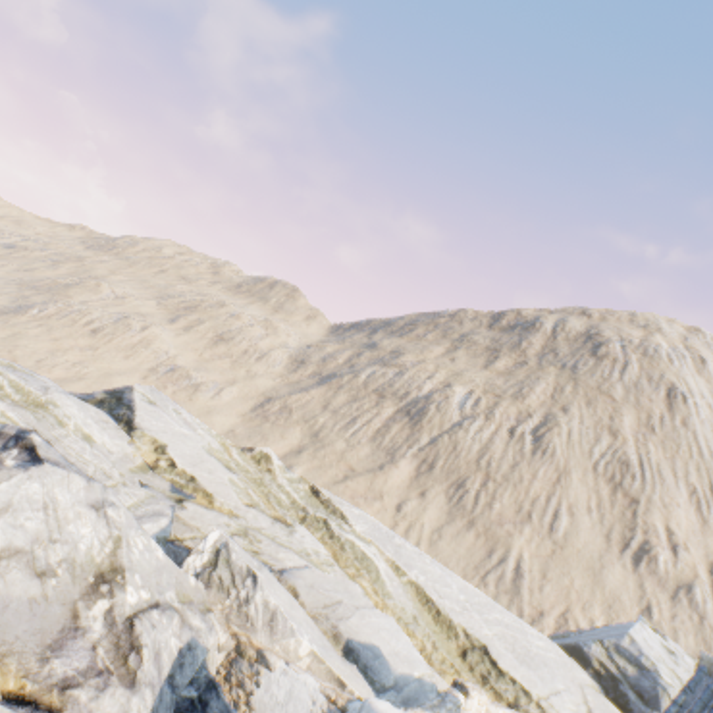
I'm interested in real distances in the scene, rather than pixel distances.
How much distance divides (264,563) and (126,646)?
8.35m

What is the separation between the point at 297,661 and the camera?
14007mm

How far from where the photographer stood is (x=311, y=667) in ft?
46.2

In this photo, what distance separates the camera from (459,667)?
2203 cm

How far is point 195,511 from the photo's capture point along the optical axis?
63.0 feet

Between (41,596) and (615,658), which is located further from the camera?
(615,658)

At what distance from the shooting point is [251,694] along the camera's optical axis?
13.3 m

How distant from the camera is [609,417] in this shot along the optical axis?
75205 millimetres

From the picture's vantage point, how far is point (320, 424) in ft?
236

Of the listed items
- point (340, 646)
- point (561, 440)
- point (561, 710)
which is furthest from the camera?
point (561, 440)

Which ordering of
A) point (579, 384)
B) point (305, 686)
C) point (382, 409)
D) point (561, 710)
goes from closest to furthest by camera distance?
point (305, 686) < point (561, 710) < point (382, 409) < point (579, 384)

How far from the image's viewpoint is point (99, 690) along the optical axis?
10235 millimetres

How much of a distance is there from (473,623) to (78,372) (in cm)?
5825

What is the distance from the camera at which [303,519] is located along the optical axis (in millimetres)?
23557

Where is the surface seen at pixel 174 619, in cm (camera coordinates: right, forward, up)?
(-342, 1212, -474)

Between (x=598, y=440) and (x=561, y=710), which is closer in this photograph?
(x=561, y=710)

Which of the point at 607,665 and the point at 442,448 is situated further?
the point at 442,448

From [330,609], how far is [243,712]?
4.15 meters

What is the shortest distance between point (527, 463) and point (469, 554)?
15125mm

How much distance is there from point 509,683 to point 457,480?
42.1 metres

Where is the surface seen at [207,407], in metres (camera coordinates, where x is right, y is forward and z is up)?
(-17.50, 72.01, -5.49)

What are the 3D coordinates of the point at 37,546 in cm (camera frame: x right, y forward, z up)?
(-544, 1072, -313)

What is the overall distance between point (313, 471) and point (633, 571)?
2832 cm
